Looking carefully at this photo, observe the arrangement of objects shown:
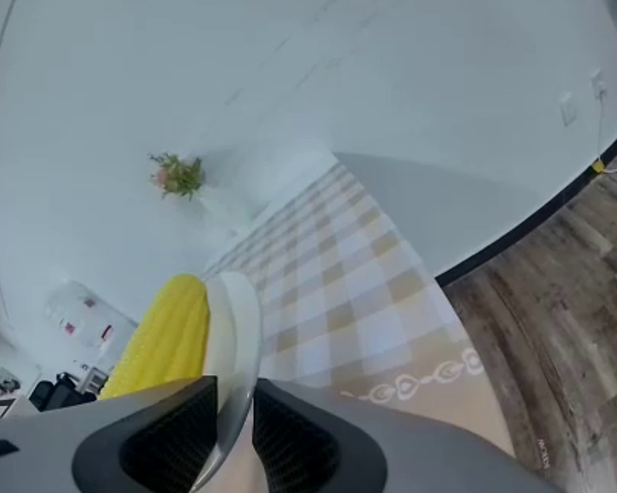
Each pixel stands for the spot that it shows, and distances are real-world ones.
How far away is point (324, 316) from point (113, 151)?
83.3cm

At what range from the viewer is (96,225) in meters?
0.71

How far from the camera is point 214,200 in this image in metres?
0.67

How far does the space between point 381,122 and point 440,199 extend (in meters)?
0.32

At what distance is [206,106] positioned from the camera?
1.822 feet

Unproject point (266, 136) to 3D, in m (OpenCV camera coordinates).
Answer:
(-0.107, -0.316, 0.627)

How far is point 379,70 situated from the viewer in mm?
545

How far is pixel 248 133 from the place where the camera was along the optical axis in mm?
617

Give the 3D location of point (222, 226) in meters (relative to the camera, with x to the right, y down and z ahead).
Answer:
(-0.302, -0.074, 0.780)

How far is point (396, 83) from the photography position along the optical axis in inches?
22.17

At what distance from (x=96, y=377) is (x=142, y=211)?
2274mm

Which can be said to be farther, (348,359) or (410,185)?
(410,185)

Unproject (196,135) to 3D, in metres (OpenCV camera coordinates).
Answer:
(-0.314, -0.340, 0.596)

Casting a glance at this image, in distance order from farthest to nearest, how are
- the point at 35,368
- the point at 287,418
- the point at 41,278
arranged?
the point at 35,368
the point at 41,278
the point at 287,418

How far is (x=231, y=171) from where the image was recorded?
26.57 inches

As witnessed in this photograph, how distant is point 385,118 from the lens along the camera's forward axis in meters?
0.62

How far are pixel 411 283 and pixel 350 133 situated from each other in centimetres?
55.2

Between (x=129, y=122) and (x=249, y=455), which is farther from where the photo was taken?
(x=129, y=122)

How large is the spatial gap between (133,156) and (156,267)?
50.1 cm

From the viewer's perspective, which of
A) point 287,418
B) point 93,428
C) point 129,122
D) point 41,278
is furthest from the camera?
point 41,278

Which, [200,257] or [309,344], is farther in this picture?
[200,257]

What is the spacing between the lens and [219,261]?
27.55 inches

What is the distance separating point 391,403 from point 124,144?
0.89 m
